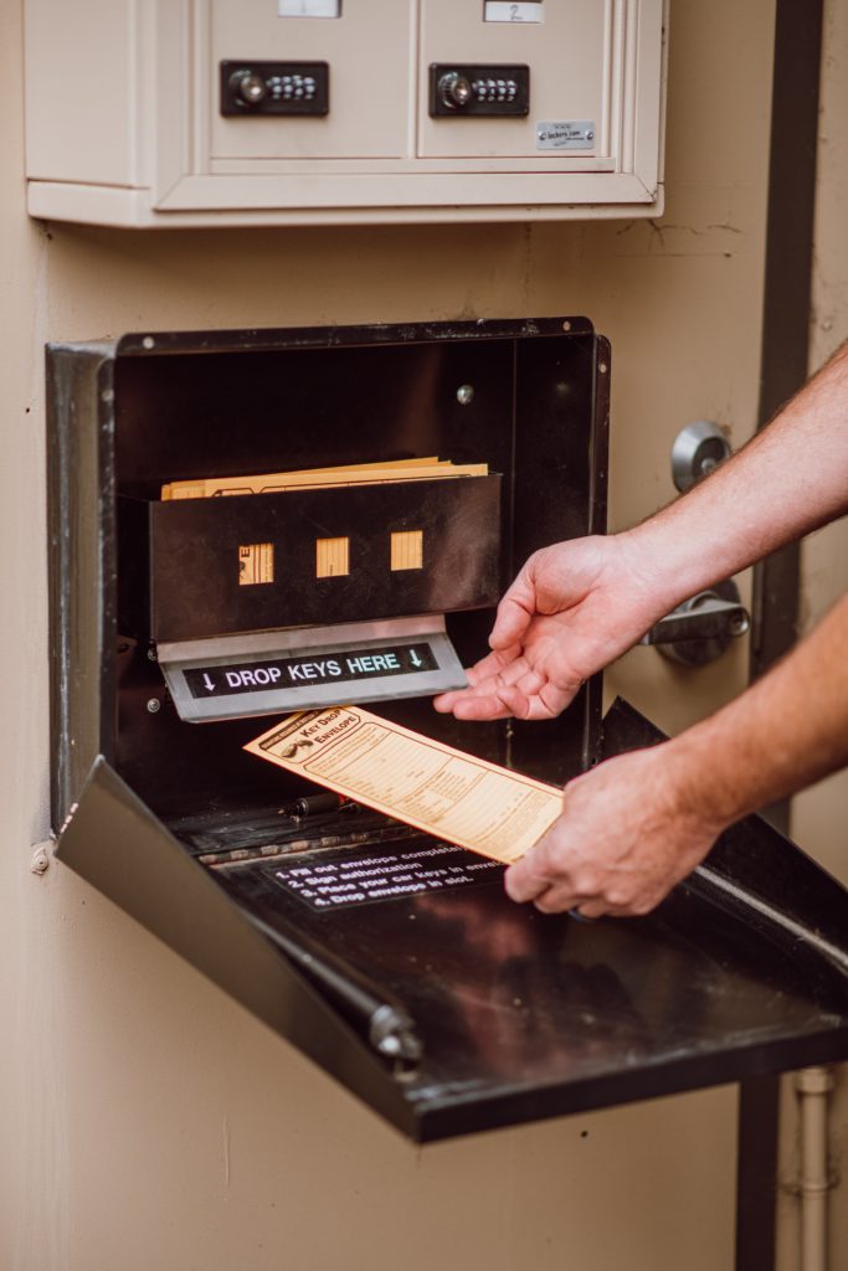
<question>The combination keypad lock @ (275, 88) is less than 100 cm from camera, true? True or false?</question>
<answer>false</answer>
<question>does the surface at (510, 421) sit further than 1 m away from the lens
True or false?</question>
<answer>true</answer>
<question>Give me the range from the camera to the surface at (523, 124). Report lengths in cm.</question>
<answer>Somewhere near 209.0 cm.</answer>
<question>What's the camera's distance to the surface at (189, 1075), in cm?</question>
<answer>231.2 cm from the camera.</answer>
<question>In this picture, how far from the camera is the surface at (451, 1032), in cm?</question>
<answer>I'd estimate 184.6 cm.</answer>
